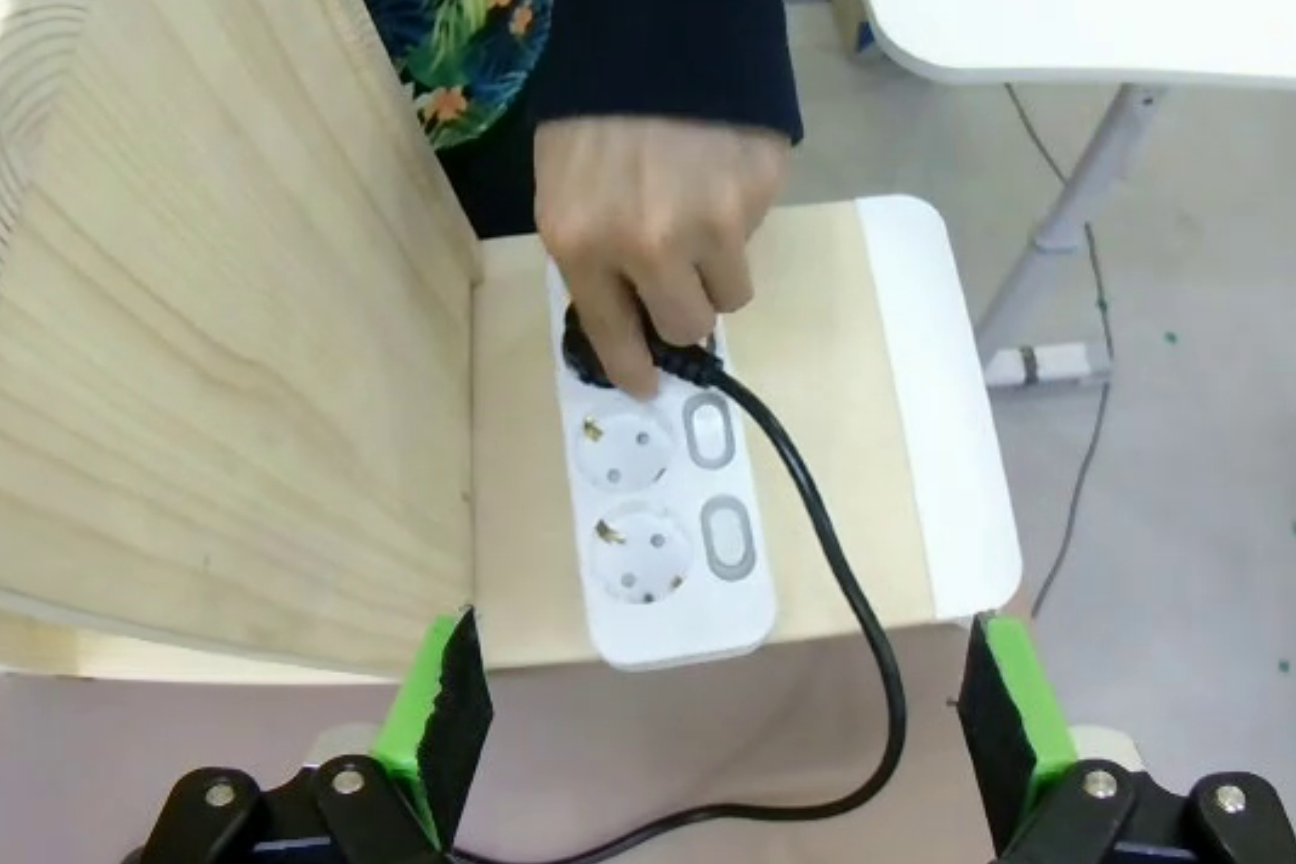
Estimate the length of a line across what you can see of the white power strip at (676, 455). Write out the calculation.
Actual size ≈ 6.8 cm
Edges: (568, 471), (746, 446)
Size in the image = √((746 - 568)² + (471 - 446)²) = 180 px
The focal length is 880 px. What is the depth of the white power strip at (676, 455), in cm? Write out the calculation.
Depth = focal length × actual size / size in the image = 880 × 6.8 / 180 = 33.2 cm
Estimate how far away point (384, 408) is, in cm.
26.8
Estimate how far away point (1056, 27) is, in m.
0.536
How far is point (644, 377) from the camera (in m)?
0.307
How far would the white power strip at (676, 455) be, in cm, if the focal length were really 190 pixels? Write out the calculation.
Depth = focal length × actual size / size in the image = 190 × 6.8 / 180 = 7.2 cm
